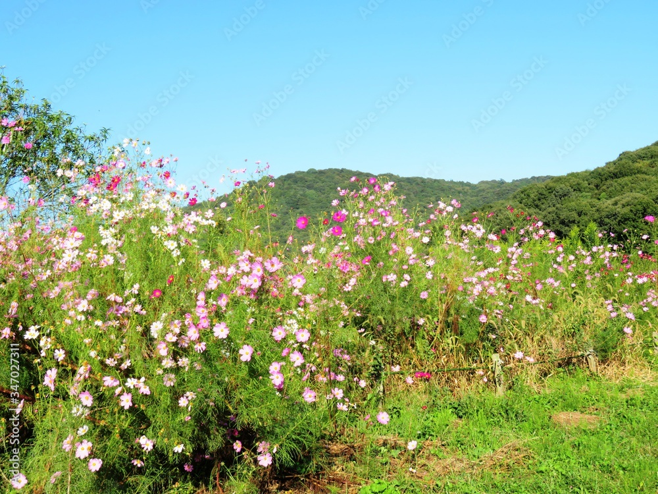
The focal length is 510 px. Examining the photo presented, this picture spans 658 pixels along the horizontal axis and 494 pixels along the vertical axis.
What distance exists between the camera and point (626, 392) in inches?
173

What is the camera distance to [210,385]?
98.0 inches

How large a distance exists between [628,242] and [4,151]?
1094 centimetres

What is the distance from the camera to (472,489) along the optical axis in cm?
291

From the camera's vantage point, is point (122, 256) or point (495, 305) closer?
point (122, 256)

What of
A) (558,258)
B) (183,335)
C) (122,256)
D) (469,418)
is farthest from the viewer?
(558,258)

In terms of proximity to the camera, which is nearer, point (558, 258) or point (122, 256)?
point (122, 256)

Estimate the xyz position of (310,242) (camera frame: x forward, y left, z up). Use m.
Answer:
(4.72, 0.17, 0.04)

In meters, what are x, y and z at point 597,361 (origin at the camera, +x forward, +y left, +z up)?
(4.81, -2.52, -1.08)

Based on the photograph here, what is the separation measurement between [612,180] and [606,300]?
12.1m

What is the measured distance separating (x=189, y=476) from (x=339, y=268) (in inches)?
80.4

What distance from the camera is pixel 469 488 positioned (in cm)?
291

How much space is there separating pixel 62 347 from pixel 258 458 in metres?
1.31

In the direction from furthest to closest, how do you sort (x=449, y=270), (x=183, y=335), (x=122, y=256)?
(x=449, y=270) > (x=122, y=256) > (x=183, y=335)

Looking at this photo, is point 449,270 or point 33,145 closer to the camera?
point 449,270

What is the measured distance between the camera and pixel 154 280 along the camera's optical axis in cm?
305

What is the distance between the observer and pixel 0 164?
10.2 meters

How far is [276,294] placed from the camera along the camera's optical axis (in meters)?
3.01

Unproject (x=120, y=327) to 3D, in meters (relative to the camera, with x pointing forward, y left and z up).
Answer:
(2.86, 1.16, -0.45)

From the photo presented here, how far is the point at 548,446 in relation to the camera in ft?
11.1

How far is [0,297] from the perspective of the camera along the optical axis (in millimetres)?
3268

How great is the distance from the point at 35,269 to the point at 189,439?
1.65 meters

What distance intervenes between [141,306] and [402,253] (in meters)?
2.41
